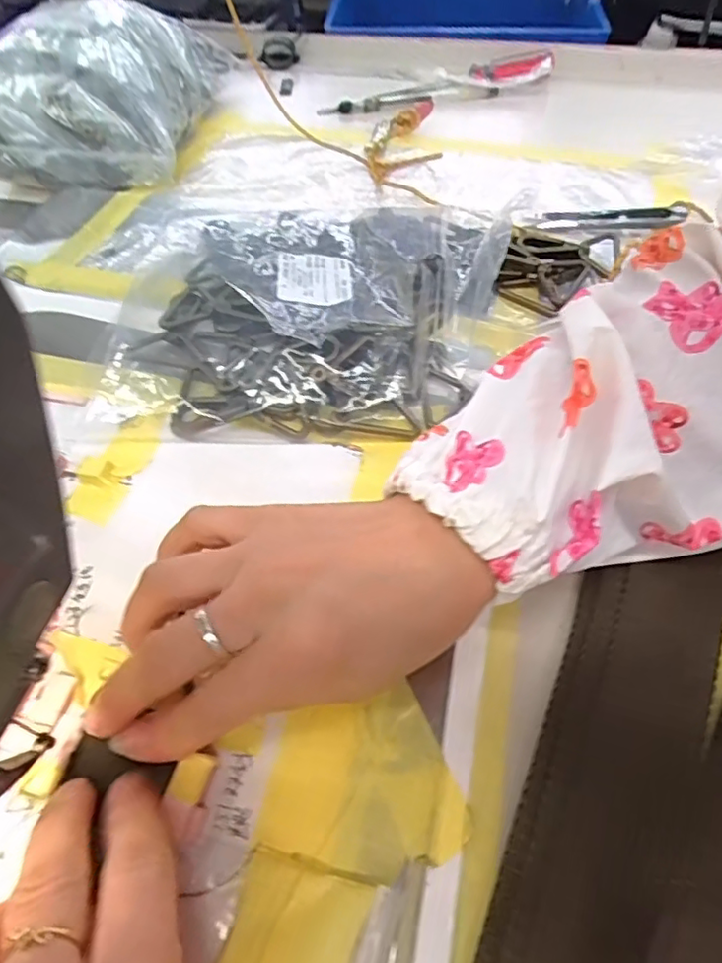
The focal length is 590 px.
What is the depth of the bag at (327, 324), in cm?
32.3
